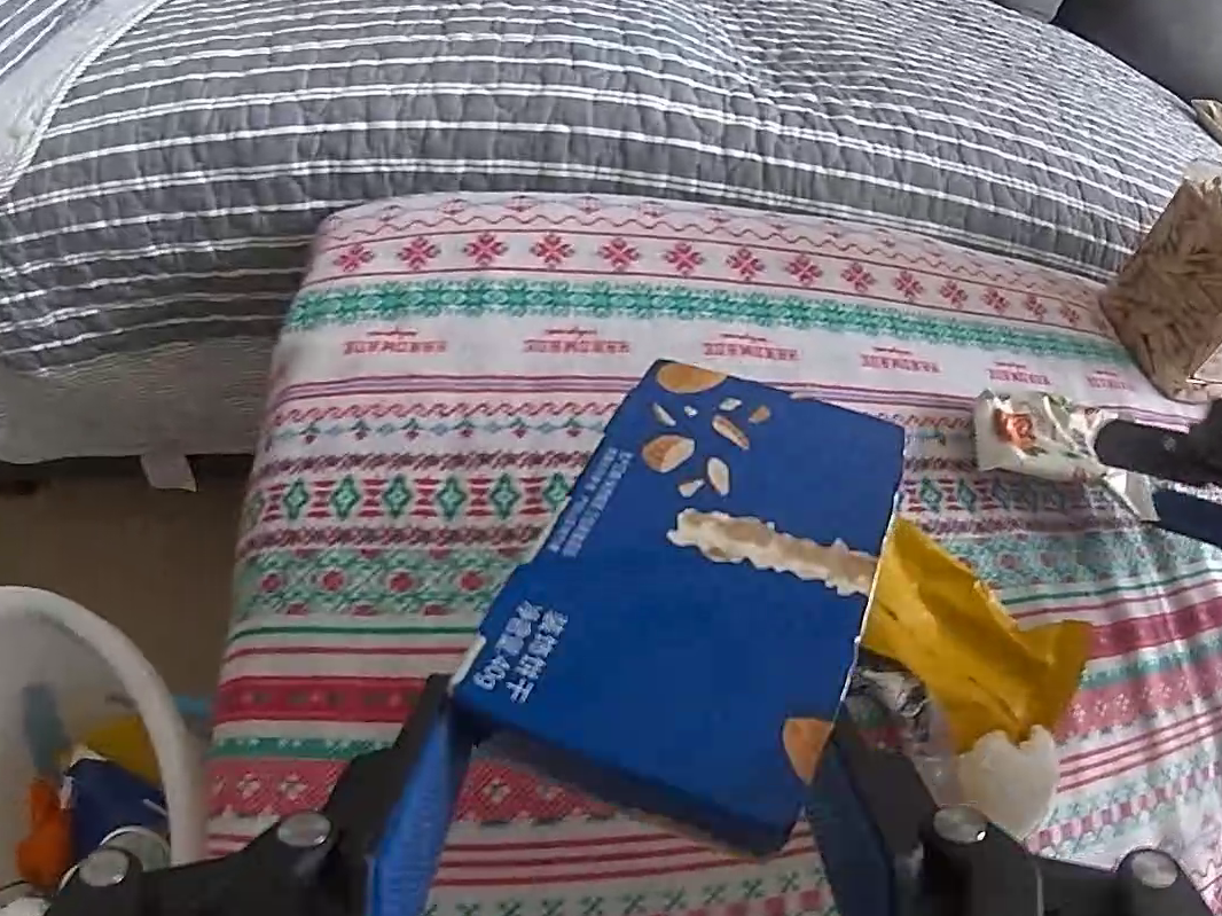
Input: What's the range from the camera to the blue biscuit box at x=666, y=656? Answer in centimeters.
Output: 11 cm
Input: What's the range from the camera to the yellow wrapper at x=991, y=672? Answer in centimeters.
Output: 21 cm
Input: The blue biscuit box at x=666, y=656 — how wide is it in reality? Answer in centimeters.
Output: 6 cm
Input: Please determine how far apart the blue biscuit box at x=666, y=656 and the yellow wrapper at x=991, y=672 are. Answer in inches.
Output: 6 in
